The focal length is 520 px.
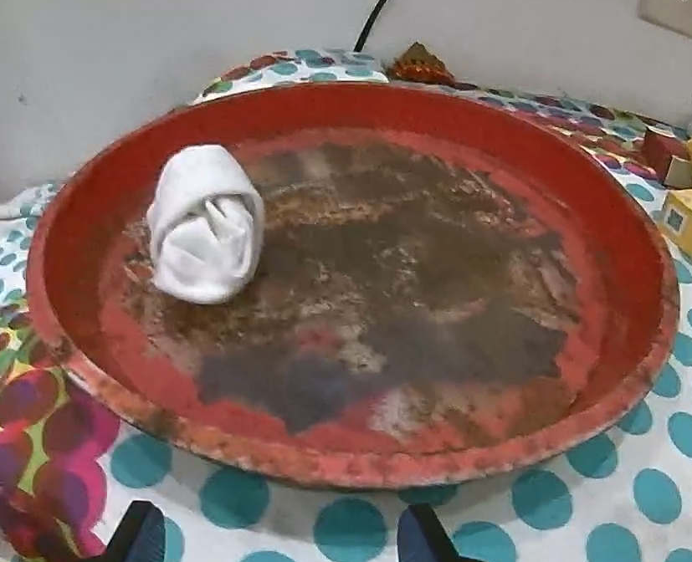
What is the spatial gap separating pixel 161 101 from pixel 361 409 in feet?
1.70

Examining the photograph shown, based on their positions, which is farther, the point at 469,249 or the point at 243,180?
the point at 469,249

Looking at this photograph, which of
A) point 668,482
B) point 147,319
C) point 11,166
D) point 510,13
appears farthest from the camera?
point 11,166

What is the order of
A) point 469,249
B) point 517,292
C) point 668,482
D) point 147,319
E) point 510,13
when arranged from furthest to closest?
point 510,13
point 469,249
point 517,292
point 147,319
point 668,482

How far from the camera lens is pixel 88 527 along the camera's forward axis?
0.15 m

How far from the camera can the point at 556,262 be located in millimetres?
270

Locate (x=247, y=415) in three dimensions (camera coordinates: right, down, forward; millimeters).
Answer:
(-37, 50, 186)

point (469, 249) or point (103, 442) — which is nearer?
point (103, 442)

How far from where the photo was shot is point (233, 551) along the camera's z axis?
0.14 metres

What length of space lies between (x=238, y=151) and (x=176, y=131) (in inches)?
1.94

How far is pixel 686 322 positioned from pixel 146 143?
1.131 feet

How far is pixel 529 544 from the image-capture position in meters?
0.15

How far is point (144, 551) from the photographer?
0.280ft

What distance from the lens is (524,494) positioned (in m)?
0.16

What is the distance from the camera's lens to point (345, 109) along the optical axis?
381 millimetres

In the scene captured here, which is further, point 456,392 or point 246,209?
point 246,209

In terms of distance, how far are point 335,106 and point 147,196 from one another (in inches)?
6.22

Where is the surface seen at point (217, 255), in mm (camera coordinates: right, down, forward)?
(-53, -11, 210)

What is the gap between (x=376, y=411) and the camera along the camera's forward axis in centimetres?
19.1

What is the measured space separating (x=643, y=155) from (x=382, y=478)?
0.42 metres

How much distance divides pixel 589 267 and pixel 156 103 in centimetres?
51.6

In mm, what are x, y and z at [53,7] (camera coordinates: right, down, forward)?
(-333, -354, 490)

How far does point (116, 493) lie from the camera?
0.16 meters
